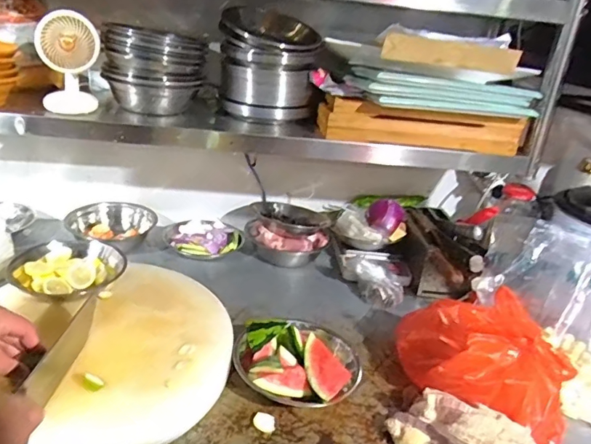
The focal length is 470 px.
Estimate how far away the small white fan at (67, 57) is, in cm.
84.6
